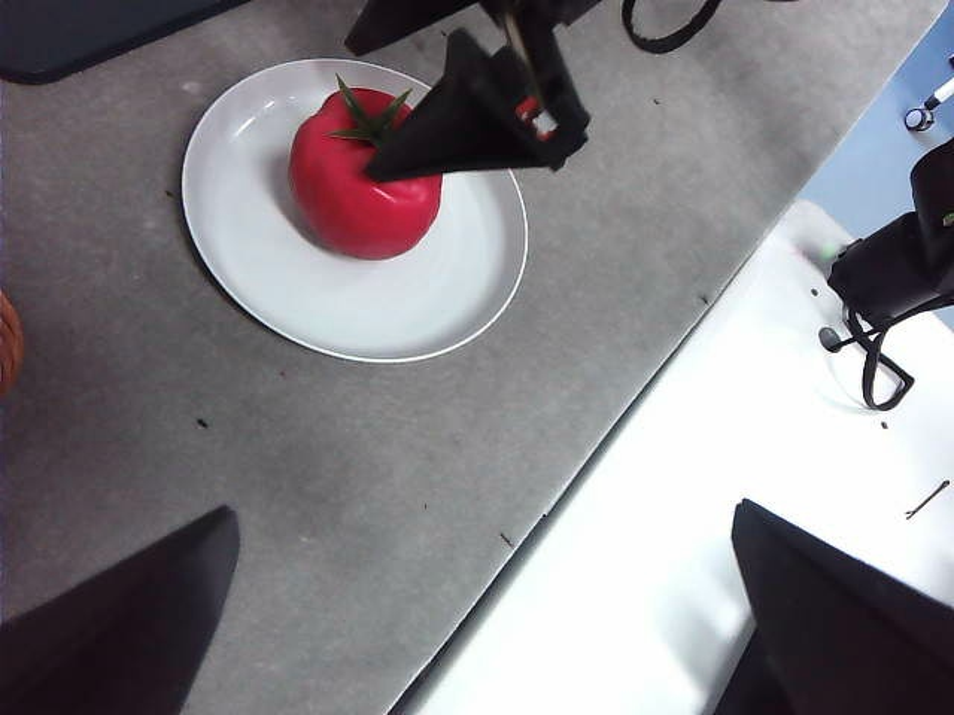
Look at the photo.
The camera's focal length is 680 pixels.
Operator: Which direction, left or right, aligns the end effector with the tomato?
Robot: Left
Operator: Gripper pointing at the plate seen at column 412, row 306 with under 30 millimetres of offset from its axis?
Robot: No
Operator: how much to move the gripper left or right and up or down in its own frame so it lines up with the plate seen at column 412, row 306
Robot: 43 millimetres left, 32 millimetres down
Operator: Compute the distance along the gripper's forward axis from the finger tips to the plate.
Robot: 254 millimetres
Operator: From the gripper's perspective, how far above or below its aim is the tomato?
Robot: 20 millimetres up
